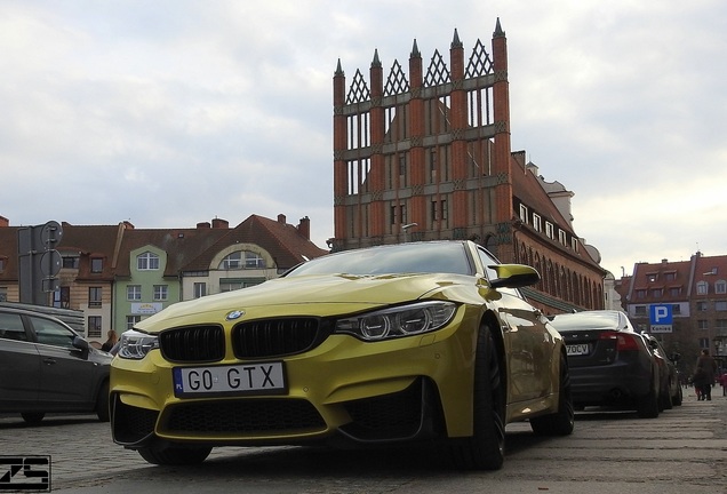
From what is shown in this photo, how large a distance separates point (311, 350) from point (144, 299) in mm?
71356

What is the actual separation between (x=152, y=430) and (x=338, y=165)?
213 feet

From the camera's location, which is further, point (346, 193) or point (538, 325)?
point (346, 193)

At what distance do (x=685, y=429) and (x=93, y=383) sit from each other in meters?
7.72

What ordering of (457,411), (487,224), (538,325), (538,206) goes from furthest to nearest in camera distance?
(538,206), (487,224), (538,325), (457,411)

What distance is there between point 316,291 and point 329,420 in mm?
750

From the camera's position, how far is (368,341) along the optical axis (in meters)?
4.54

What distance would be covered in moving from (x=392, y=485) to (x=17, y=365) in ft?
27.9

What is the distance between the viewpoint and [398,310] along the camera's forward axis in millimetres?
4625

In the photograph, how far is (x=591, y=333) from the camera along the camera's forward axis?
1127 cm

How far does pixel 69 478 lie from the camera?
527cm

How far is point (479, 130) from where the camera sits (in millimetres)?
64875

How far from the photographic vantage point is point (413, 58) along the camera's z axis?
6769cm

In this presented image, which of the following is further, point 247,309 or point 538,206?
point 538,206

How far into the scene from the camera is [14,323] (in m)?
12.0

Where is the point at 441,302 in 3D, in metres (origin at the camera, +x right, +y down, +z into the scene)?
(0.38, 0.27, 4.74)

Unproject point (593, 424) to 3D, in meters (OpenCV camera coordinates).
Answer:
(2.27, 1.75, 9.68)

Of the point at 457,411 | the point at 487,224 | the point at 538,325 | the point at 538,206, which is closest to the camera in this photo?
the point at 457,411

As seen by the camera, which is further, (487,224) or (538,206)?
(538,206)

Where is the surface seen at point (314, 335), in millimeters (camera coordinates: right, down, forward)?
(-227, 415, 4594)

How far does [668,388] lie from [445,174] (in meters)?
51.3

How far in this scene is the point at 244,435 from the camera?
466 centimetres

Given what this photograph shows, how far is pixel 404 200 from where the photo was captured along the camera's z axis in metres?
66.6
